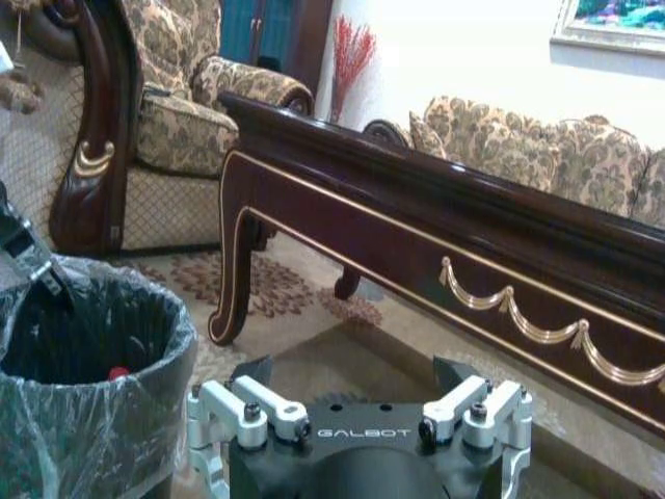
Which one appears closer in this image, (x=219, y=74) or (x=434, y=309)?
(x=434, y=309)

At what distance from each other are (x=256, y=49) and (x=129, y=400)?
3090 mm

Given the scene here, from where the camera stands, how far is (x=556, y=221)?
512 mm

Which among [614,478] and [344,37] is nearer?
[614,478]

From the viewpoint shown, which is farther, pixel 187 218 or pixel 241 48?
pixel 241 48

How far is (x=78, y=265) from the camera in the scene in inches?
18.19

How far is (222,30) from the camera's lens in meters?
3.133

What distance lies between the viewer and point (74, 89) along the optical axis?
0.937 metres

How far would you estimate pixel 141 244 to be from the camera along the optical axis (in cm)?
120.0

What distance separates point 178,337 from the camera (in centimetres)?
41.6

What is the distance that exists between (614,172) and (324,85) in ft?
7.347

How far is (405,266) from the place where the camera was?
0.660 metres

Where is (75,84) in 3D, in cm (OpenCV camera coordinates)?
(-72.9, -35.8, 93.6)

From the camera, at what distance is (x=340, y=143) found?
0.696 metres

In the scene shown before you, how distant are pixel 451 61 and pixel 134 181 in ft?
7.521

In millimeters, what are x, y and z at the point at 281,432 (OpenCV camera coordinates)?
(-20, 50, 126)

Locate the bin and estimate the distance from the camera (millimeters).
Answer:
(82, 416), 306 millimeters

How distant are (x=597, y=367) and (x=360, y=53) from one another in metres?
2.710
